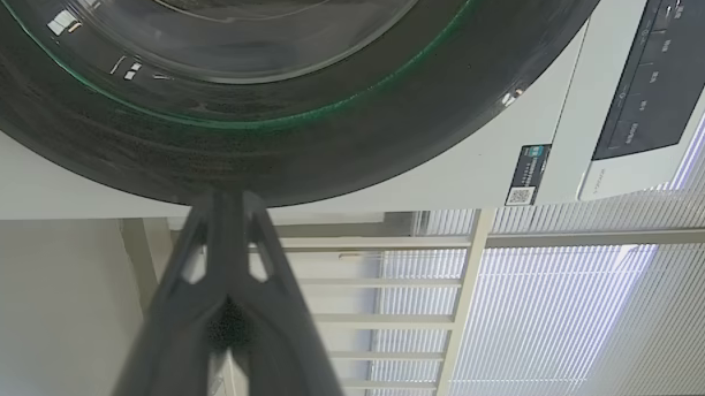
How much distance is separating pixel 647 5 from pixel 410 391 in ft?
6.774

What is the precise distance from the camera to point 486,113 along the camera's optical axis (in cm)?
41.2

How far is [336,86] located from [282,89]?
0.039 metres

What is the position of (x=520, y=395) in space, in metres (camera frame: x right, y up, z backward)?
(0.652, -0.789, -2.486)

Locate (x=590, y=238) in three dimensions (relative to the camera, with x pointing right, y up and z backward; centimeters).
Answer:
(71.9, -12.2, -193.0)

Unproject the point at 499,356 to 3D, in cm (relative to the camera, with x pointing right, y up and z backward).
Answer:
(53.3, -59.1, -230.3)

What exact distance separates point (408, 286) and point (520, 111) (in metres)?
1.446

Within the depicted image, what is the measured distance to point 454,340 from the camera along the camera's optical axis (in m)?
2.020

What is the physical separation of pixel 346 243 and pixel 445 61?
147.0 cm

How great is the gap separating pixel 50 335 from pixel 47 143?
34.49 inches

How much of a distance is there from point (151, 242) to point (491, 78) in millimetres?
1491

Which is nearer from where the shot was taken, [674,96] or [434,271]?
[674,96]

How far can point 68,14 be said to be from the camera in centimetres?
35.8

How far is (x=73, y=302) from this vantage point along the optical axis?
1204 mm

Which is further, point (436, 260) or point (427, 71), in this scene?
point (436, 260)

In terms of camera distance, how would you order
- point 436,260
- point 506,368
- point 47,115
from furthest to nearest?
point 506,368 → point 436,260 → point 47,115

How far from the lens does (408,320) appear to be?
195.8cm

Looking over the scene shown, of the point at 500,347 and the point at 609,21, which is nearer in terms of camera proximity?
the point at 609,21

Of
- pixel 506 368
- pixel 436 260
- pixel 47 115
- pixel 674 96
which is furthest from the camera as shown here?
pixel 506 368

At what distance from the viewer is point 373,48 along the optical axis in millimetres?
400

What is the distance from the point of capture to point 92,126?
38.2 cm

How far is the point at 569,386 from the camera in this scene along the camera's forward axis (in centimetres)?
245.8

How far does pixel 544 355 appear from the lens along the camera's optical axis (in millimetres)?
2317
